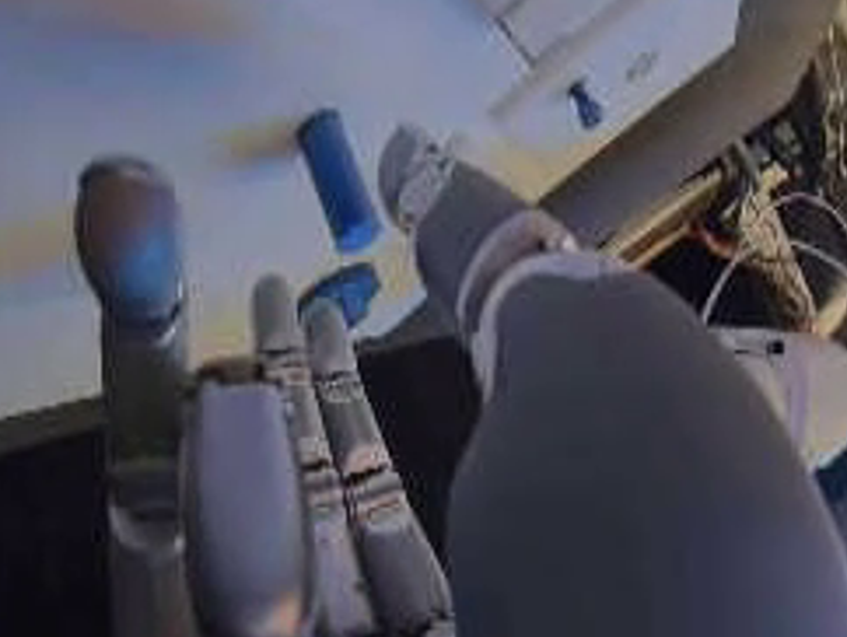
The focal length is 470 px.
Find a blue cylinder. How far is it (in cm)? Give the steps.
Pixel: (334, 173)
Edges: (315, 118), (363, 245)
Span in the image = √((363 - 315)² + (245 - 118)²) = 136 px
Real span ≈ 4.1 cm
Depth = focal length × real span / span in the image = 470 × 4.1 / 136 = 14.2 cm
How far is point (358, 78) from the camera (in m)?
0.158
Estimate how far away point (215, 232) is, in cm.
18.3
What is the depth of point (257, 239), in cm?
20.8
